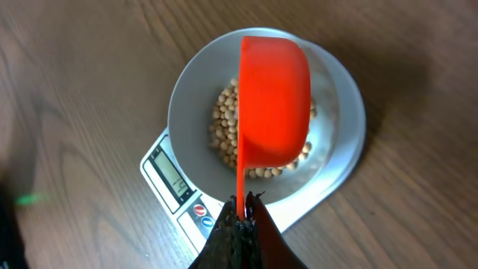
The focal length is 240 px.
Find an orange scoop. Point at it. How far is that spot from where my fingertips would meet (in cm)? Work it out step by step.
Where the fingertips would meet: pixel (236, 222), depth ~ 9.5 cm
Orange scoop: pixel (274, 75), depth ~ 9.6 cm
Ahead = object depth - fingertip depth = 9.6 - 9.5 = 0.1 cm
Right of the fingertips ~ 1.5 cm
Down from the fingertips ~ -5.8 cm
Total distance = sqrt(ahead**2 + right**2 + down**2) = sqrt(0.1**2 + 1.5**2 + (-5.8)**2) = 6.0 cm
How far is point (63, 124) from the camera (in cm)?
35.6
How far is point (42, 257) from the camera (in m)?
0.352
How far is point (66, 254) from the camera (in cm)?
33.3
